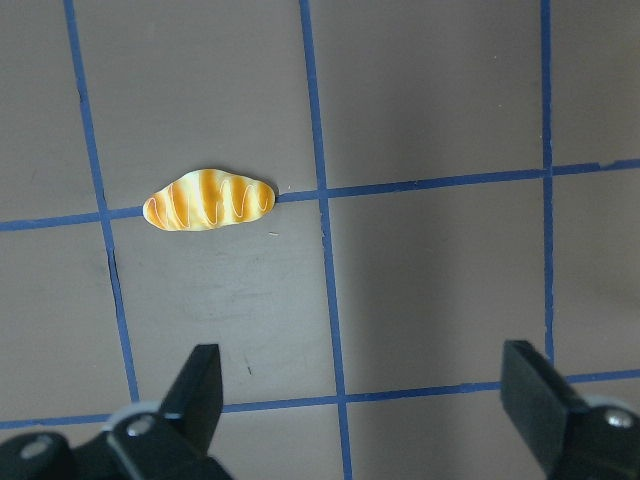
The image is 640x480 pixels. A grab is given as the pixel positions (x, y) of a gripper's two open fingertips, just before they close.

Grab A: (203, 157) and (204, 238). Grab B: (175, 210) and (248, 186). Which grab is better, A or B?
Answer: A

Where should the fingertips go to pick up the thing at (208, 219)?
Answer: [[210, 158], [213, 237]]

